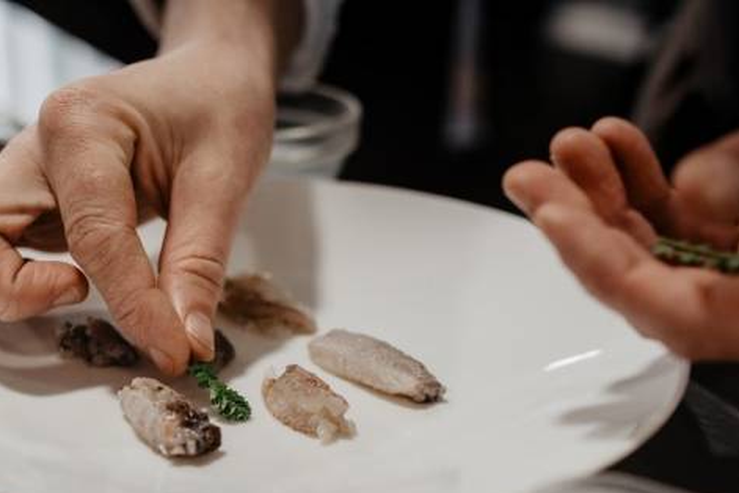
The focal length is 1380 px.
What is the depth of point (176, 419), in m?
0.410
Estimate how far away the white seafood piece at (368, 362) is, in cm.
45.1
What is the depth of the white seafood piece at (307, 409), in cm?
43.0
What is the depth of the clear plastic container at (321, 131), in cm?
61.3
